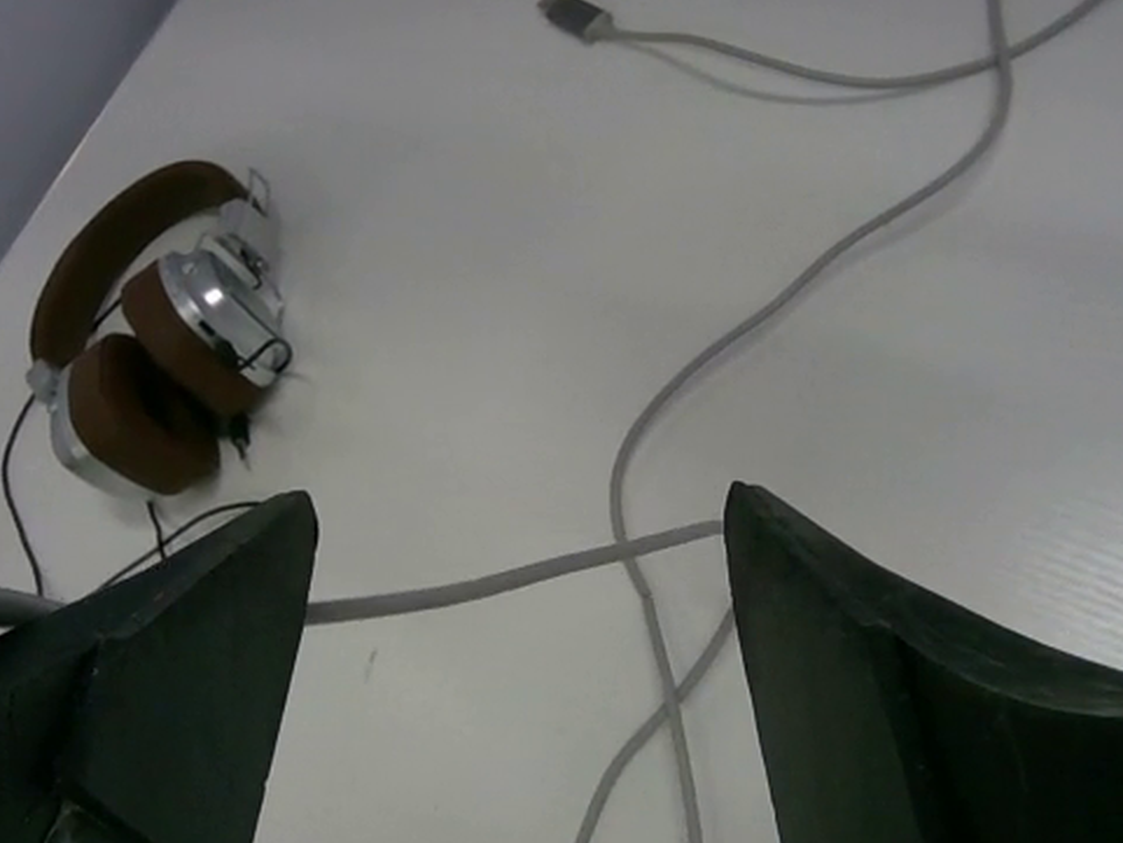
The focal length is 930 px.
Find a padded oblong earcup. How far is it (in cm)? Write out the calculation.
Pixel: (134, 419)
Opposite edges: (77, 359), (195, 482)
Apparent span = sqrt((195 - 77)^2 + (482 - 359)^2) = 170 px
Physical span ≈ 7.5 cm
Depth = focal length * physical span / apparent span = 930 * 7.5 / 170 = 41.0 cm
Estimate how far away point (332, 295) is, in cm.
46.2
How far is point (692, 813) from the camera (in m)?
0.291
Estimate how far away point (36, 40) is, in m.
0.654
